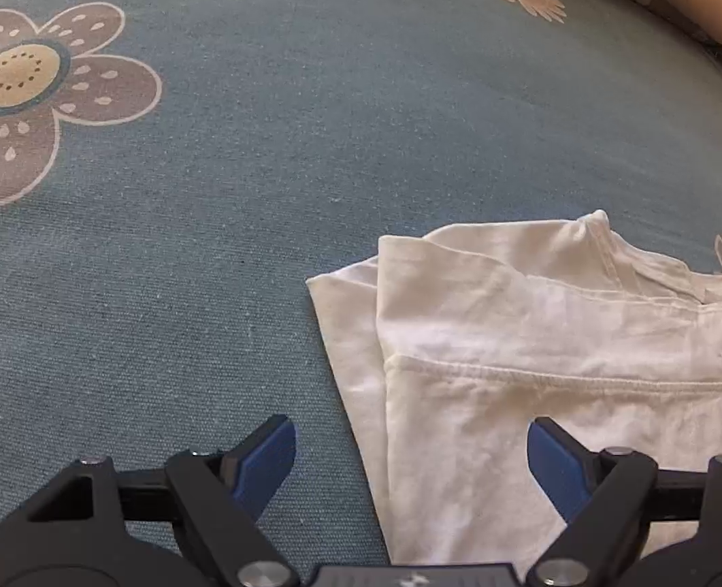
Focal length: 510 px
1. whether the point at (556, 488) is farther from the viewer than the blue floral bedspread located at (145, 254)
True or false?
False
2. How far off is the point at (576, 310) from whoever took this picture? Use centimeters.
24.5
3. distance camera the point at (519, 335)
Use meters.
0.217
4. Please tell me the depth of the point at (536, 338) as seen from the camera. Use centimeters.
22.0
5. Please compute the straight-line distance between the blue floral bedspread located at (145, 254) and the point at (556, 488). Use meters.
0.173
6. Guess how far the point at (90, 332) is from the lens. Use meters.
0.174
